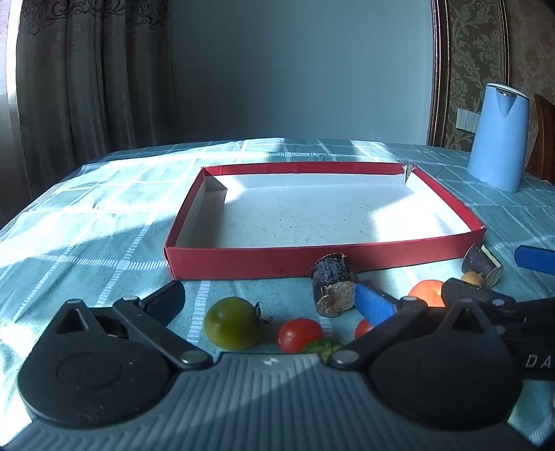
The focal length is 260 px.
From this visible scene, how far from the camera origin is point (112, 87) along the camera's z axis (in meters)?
0.767

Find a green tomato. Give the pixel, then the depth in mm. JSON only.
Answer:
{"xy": [231, 323], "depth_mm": 140}

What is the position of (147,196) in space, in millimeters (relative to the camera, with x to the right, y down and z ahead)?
(-181, -34, 349)

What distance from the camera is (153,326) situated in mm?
74

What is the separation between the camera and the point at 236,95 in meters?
1.118

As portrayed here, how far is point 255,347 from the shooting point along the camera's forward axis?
0.153 metres

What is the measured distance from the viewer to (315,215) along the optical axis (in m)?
0.296

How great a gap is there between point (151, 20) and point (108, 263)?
4.217 feet

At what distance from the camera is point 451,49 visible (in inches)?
26.93

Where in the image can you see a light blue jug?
(498, 139)

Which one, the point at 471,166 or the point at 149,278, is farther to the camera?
the point at 471,166

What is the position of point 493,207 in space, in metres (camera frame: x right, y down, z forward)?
(0.371, -0.021, 0.312)

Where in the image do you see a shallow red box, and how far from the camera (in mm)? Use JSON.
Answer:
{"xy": [243, 262], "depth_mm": 195}

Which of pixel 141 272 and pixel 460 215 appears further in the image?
pixel 460 215

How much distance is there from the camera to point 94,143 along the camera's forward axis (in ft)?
2.378

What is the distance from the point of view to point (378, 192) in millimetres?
352

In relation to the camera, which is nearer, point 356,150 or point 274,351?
point 274,351

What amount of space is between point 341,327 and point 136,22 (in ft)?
4.347

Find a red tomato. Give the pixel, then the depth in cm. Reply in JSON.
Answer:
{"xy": [300, 335], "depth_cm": 14.0}

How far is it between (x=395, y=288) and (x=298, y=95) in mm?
1064

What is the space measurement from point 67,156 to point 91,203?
1.871 ft
